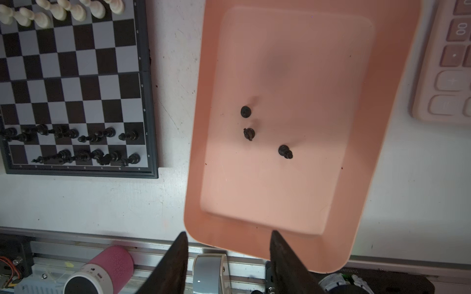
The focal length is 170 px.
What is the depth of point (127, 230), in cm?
26.1
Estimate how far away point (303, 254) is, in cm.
20.4
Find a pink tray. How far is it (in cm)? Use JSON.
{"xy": [209, 76], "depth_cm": 19.0}
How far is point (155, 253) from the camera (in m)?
0.26
